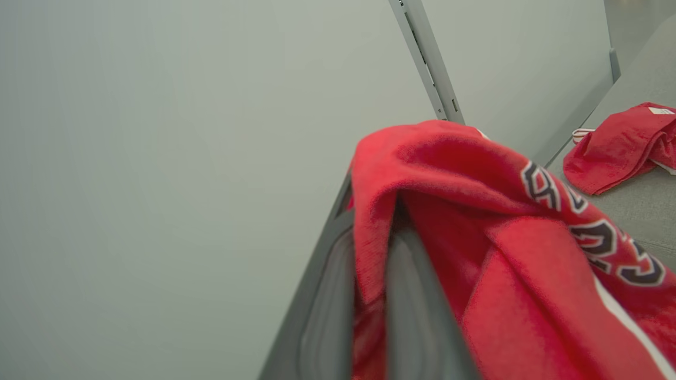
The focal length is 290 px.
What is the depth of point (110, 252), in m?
0.44
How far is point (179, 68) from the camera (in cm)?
44.4
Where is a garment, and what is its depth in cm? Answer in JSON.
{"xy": [615, 154], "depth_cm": 45.6}
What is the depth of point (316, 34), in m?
0.55
